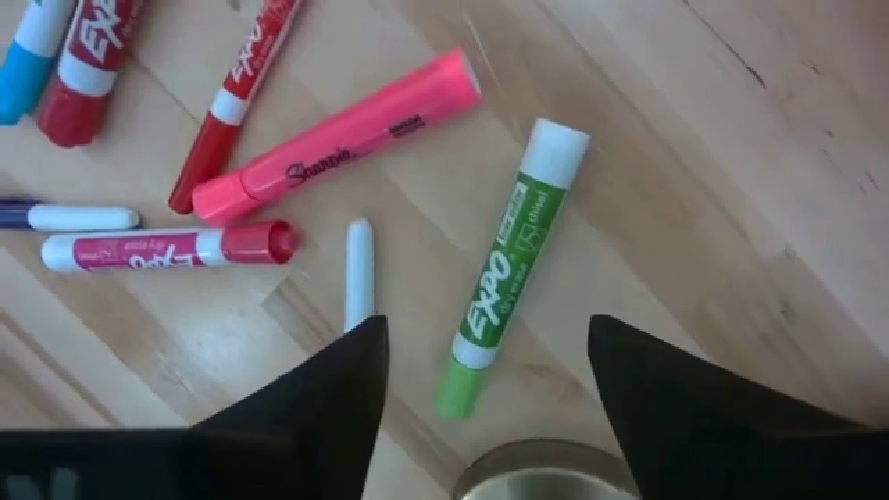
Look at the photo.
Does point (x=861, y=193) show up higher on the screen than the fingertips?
Yes.
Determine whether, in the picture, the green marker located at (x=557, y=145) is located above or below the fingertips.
The green marker located at (x=557, y=145) appears above the fingertips in the picture.
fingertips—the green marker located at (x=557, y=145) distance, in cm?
Something like 6.5 centimeters.
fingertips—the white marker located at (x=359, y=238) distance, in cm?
Something like 8.3 centimeters.
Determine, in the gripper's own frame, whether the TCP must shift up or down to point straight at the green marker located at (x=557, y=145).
You'd move up.
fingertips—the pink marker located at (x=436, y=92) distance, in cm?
Something like 7.9 centimeters.
